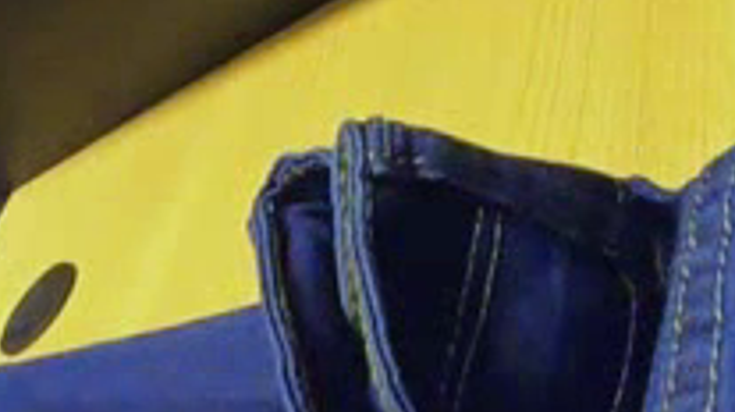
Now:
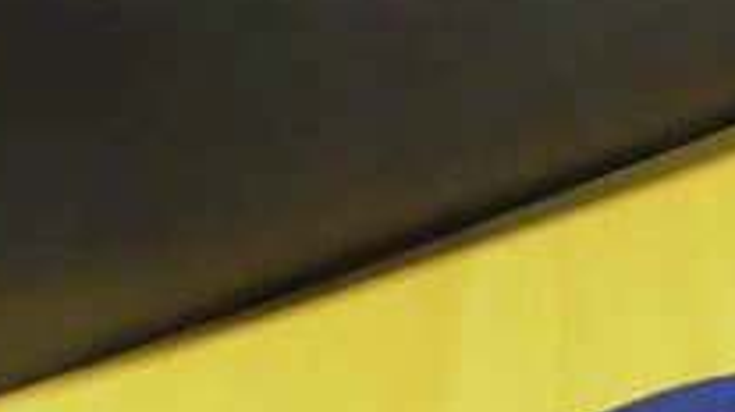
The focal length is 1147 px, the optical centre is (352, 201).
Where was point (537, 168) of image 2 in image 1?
out of view
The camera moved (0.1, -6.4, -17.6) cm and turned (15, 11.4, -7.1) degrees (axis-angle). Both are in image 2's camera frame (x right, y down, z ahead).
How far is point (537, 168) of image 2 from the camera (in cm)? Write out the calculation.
In image 1: out of view, so can't triangulate
Depth by eye ≈ 57.1 cm
